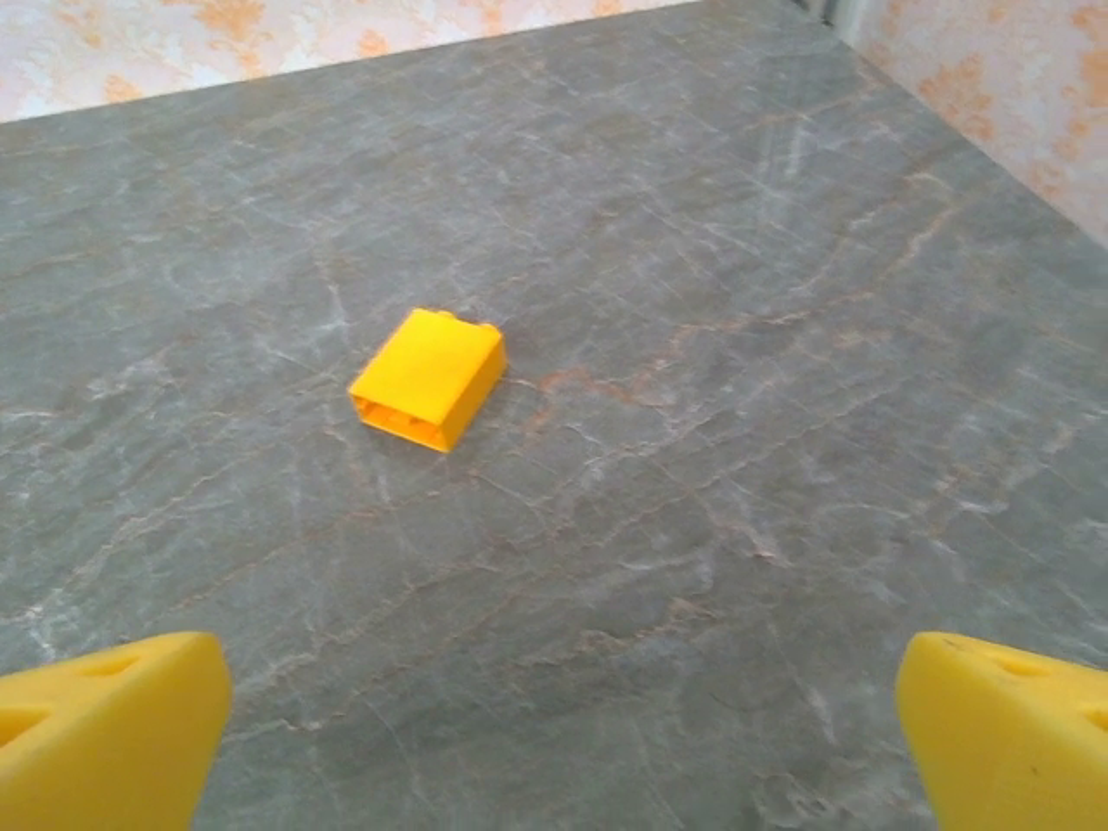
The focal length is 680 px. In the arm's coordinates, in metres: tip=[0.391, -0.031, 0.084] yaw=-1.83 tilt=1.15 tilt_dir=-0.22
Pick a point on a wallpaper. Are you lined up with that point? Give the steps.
Wallpaper: pixel (71, 52)
Where the gripper would land if lowered vertically: (588, 774)
Error right in the image ≈ -0.264 m
Error up in the image ≈ 0.341 m
Image right, in the arm's axes = (cos(yaw), sin(yaw)) = (cos(-1.83), sin(-1.83)) = (-0.256, -0.967)
Image up, in the arm's axes = (-sin(yaw), cos(yaw)) = (0.967, -0.256)
Move = error right × image right + error up × image up = -0.264 × (-0.256, -0.967) + 0.341 × (0.967, -0.256) = (0.397, 0.168) m
Target = tip + move = (0.391, -0.031) + (0.397, 0.168) = (0.788, 0.137) m
Length of the move = √(0.397² + 0.168²) = 0.431 m
Lined up (within 0.02 m)? 0.431 ≥ 0.02, so no
